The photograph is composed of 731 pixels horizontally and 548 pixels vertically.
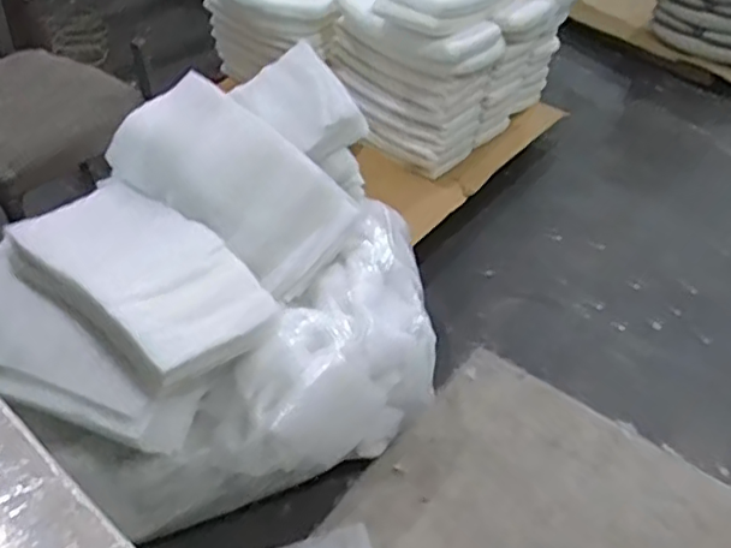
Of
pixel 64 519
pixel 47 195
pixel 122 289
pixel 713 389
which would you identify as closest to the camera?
pixel 64 519

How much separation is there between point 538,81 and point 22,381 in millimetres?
1716

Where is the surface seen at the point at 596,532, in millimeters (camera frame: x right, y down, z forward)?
(476, 533, 1477)

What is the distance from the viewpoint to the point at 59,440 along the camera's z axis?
4.016ft

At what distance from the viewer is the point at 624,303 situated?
6.315 ft

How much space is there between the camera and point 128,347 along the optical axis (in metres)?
1.15

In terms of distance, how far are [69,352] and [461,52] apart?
3.925ft

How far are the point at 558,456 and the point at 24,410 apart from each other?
42.64 inches

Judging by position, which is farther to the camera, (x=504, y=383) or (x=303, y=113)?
(x=504, y=383)

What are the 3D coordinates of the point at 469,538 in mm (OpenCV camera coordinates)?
(211, 537, 1455)

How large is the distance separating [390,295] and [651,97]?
150.7 centimetres

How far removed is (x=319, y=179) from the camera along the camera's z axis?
4.661 ft

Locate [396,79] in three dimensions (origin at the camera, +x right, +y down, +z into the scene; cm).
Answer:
(8.4, -53.0, 196.0)

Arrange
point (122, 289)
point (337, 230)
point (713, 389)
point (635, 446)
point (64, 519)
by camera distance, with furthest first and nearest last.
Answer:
point (713, 389) > point (635, 446) > point (337, 230) > point (122, 289) > point (64, 519)

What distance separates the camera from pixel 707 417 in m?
1.77

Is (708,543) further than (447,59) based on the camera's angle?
No

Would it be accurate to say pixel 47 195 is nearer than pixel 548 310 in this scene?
No

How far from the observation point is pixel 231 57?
7.568ft

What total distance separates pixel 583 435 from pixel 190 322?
934mm

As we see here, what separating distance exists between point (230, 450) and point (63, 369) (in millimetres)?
319

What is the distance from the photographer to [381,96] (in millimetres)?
2012

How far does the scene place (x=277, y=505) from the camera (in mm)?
1520

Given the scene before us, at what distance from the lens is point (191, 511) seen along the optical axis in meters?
1.33
